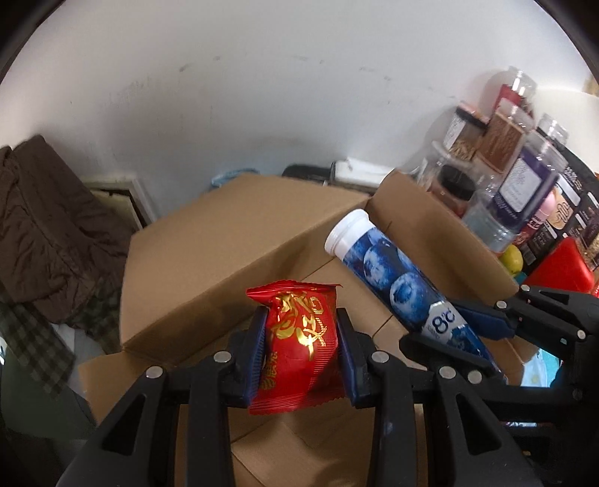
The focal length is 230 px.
What's the distance from my viewpoint to the cardboard box at (232, 262)?

I'd estimate 151 mm.

Report the depth value at pixel (454, 360).

I'd estimate 80 mm.

What distance is there between the cardboard box at (232, 262) and pixel (252, 100)?

It's about 318 mm.

Which has more distance from the camera: pixel (172, 331) or the white wall at (300, 94)?

Probably the white wall at (300, 94).

Let me know the depth of pixel (368, 412).

Around 168 mm.

Pixel (357, 84) and pixel (252, 100): which of them is farther from the lens?

Pixel (252, 100), I'd say.

Length of the straight line joining the white wall at (300, 94) and pixel (454, 360)?

I'd say 385 mm.

